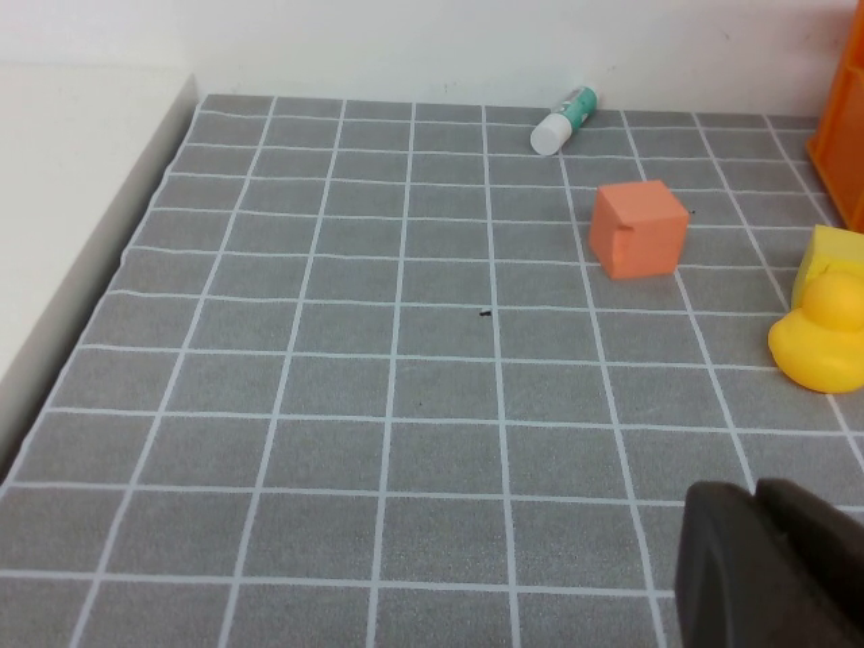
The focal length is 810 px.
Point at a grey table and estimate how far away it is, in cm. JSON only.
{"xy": [339, 407], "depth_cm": 37.1}
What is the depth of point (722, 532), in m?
0.09
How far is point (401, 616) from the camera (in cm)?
29.2
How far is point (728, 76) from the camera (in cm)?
59.7
